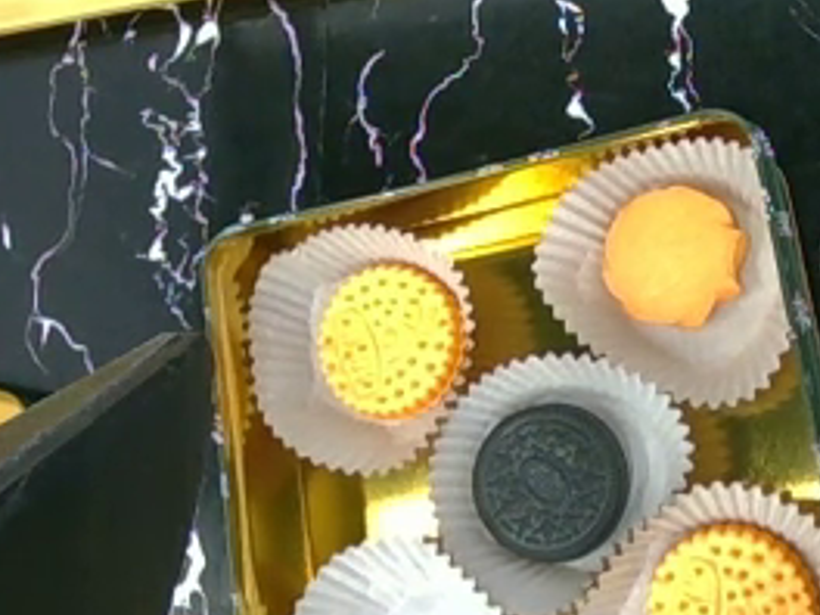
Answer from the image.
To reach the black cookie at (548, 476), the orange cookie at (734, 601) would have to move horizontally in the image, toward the left.
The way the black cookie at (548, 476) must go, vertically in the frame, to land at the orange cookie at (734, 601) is down.
